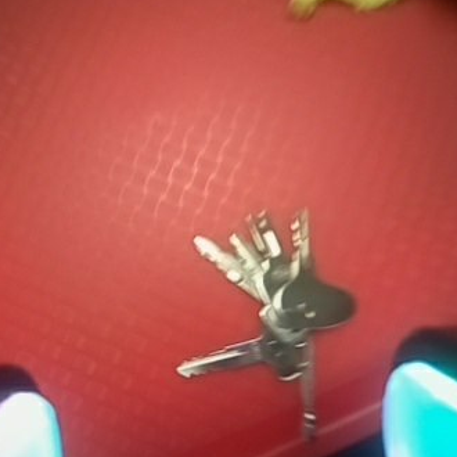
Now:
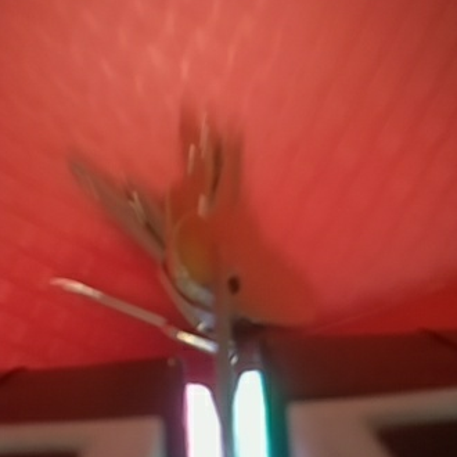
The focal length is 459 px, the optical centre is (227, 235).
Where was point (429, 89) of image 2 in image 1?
[402, 221]
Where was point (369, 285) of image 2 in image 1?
[383, 348]
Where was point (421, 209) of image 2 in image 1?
[409, 295]
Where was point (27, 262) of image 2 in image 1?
[167, 351]
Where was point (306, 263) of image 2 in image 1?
[341, 337]
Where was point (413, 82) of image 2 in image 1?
[391, 219]
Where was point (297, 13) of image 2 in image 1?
[316, 188]
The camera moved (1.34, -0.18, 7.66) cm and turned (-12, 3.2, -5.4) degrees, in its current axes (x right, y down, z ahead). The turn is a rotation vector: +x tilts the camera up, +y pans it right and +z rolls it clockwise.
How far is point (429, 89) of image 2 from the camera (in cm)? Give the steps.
Same point in image 1: (402, 221)
Lens distortion: too large to triangulate
Depth by eye ≈ 11.8 cm
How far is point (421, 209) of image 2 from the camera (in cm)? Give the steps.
Same point in image 1: (409, 295)
Lens distortion: small
With the camera's turn undone = (409, 295) rotated by (12, -3.2, 5.4) degrees = (377, 214)
Parallax in x = 377 − 421 = -44 px
Pixels from centre = 377 − 227 = 150 px
Depth = (focal length × move right − pixels from centre × move ahead) / parallax = (459 × 1.34 − 150 × 7.66) / (-44) = (615.06 − 1149) / (-44) = -533.94 / (-44) = 12.1 cm
